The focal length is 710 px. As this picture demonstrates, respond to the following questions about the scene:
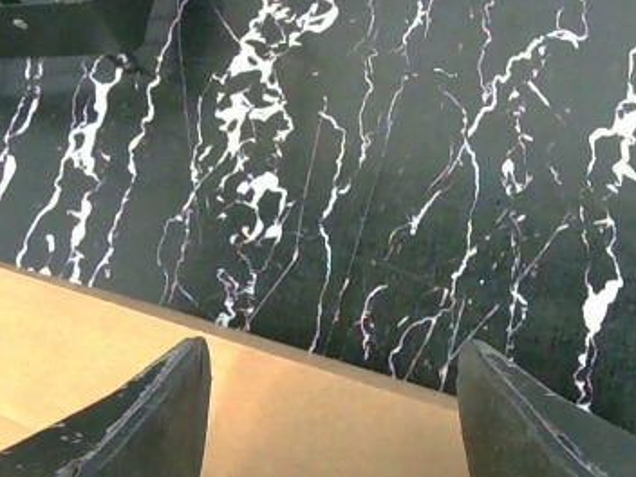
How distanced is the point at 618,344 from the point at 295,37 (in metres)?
0.253

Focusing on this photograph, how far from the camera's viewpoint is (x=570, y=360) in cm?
33.0

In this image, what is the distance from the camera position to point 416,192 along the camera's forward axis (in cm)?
37.8

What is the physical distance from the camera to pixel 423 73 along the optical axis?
0.398 metres

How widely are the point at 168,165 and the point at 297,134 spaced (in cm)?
8.1

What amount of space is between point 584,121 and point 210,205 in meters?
0.210

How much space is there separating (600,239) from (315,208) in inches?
5.90

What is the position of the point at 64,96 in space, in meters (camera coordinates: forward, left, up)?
(0.471, 0.166, 0.092)

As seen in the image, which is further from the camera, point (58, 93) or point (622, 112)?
point (58, 93)

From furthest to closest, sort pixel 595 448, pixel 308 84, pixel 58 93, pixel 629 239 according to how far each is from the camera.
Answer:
pixel 58 93
pixel 308 84
pixel 629 239
pixel 595 448

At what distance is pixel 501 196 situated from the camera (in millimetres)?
364

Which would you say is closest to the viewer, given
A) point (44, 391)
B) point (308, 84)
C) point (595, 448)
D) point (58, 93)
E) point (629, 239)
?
point (595, 448)

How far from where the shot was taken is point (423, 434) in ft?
0.525

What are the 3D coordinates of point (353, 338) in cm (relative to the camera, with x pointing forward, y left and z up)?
(36.4, -1.8, -5.2)

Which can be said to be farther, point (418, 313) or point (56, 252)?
point (56, 252)

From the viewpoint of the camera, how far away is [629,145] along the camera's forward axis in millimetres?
352

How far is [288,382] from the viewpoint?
0.572 ft

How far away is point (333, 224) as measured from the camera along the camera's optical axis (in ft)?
1.268

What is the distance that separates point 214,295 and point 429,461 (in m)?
0.255

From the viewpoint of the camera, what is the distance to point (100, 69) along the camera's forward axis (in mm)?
469

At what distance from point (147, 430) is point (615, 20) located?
35.8cm

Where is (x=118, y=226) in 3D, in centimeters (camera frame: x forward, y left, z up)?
(42.8, 11.9, 0.7)

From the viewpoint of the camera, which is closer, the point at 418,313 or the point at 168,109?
the point at 418,313
